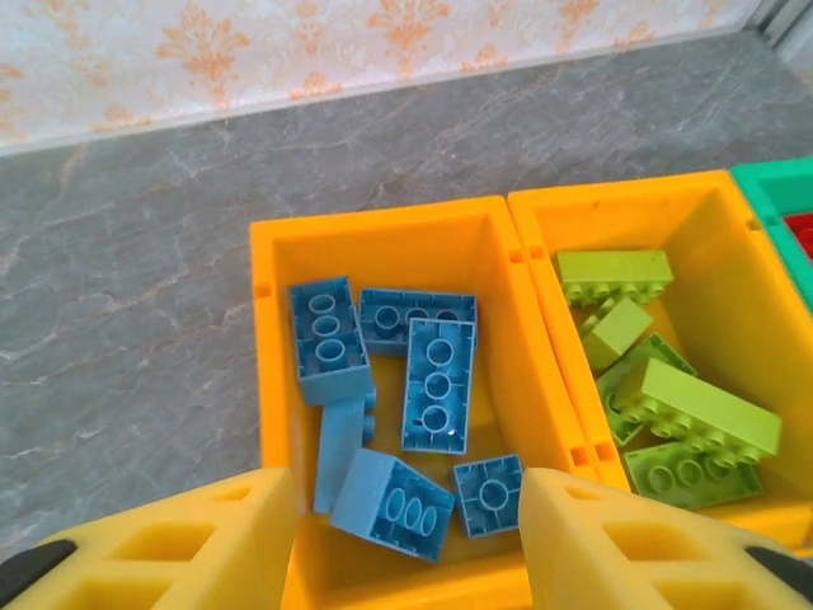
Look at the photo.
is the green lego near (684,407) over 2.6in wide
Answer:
nope
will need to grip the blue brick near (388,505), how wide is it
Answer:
Approximately 1.2in.
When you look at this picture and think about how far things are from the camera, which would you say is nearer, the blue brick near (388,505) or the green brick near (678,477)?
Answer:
Should be the blue brick.
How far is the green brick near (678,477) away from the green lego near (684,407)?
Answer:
About 1.8in, straight-line.
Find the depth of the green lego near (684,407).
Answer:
Depth: 9.0in.
